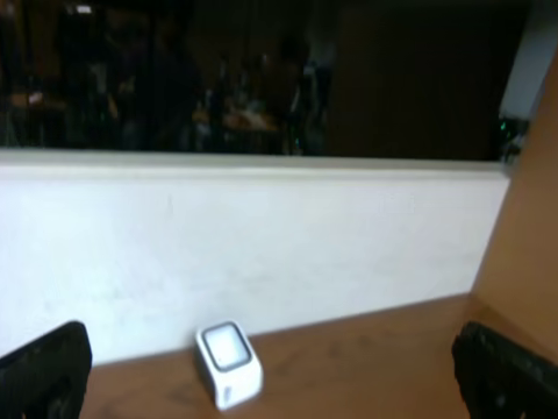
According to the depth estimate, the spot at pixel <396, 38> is 189.5 centimetres from the camera.
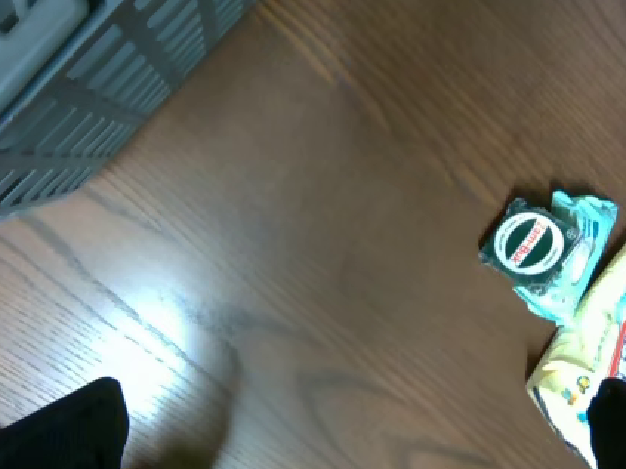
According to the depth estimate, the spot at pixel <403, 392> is 43.4 centimetres from the camera.
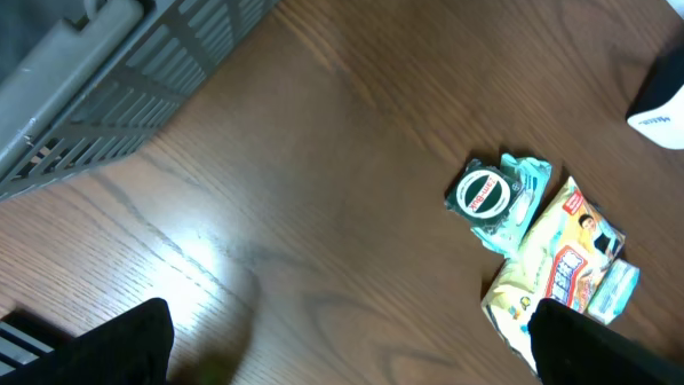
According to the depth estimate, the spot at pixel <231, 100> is 39.0 centimetres from the camera.
